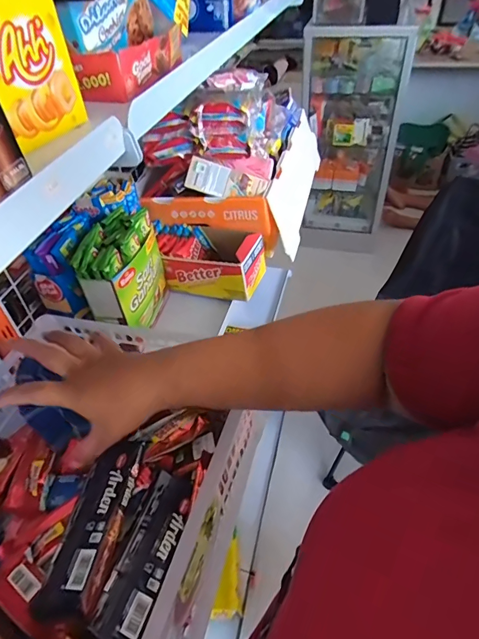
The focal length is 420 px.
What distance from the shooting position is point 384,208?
100.13 inches

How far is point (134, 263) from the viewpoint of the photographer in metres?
0.653

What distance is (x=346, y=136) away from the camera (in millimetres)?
2027

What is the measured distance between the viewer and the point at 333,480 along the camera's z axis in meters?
1.438

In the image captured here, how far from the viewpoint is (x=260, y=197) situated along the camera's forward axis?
768mm

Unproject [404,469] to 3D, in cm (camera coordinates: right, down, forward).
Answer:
(11.1, 10.1, 28.2)

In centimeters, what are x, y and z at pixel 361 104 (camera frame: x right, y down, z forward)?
(69.4, -122.0, 238.3)

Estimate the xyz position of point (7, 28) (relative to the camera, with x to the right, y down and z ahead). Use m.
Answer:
(-0.159, -0.199, 0.286)

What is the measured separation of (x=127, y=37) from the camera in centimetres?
42.3

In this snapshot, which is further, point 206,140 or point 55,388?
point 206,140

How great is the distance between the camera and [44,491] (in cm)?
45.0

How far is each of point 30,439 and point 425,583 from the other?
17.19 inches

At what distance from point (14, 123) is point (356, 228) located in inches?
88.94

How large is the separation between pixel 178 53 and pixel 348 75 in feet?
6.799

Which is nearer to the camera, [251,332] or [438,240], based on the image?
[251,332]

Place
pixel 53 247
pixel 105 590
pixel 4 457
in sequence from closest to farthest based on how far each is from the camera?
1. pixel 105 590
2. pixel 4 457
3. pixel 53 247

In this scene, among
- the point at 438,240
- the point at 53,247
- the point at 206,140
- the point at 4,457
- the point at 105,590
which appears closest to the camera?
the point at 105,590

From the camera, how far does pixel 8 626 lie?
0.351m

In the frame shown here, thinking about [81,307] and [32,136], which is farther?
[81,307]

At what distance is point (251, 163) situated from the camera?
2.643 feet

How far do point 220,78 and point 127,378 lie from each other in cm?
75.3

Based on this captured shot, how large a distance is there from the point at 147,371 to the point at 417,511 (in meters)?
0.246

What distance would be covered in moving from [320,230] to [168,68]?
1980 mm
